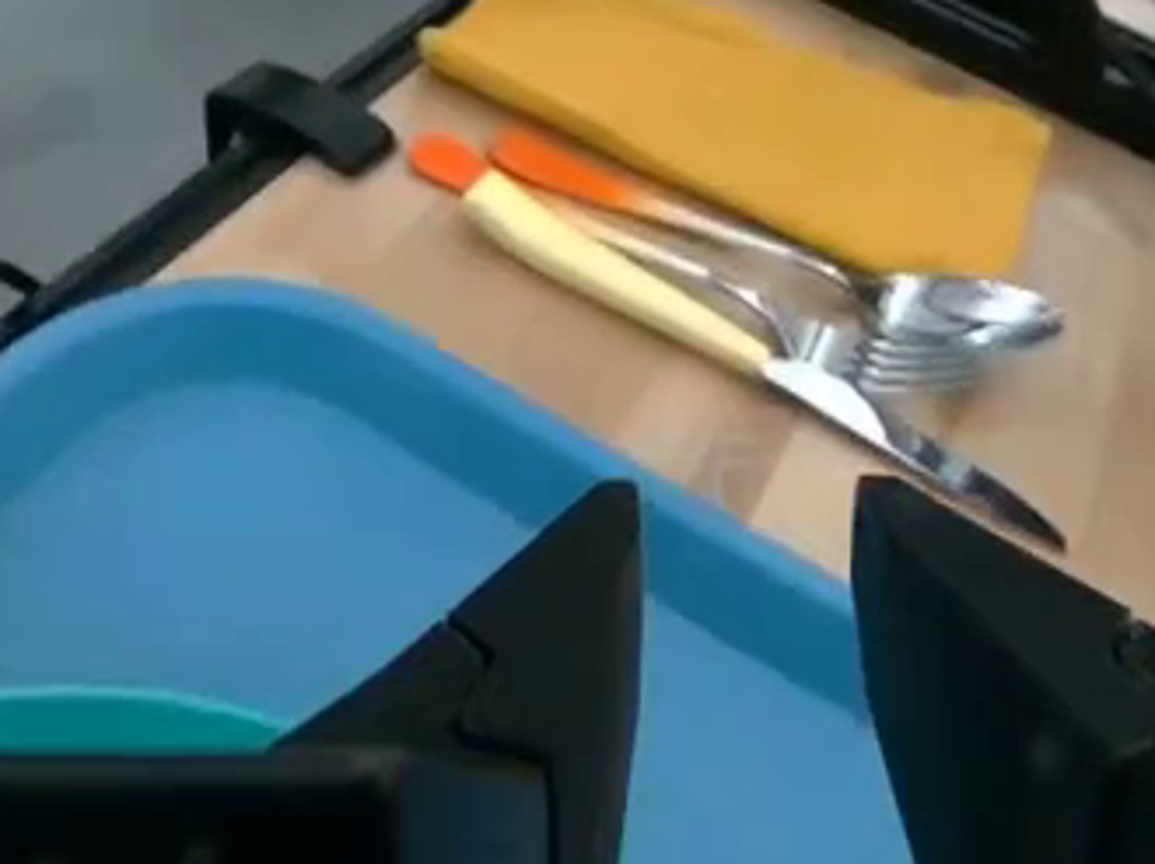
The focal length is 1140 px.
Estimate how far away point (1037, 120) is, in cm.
49.7
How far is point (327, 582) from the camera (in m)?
0.276
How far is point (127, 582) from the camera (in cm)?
26.4
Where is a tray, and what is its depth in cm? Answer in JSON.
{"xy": [218, 484], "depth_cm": 28.6}
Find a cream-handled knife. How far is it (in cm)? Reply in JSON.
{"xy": [512, 218], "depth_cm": 36.2}
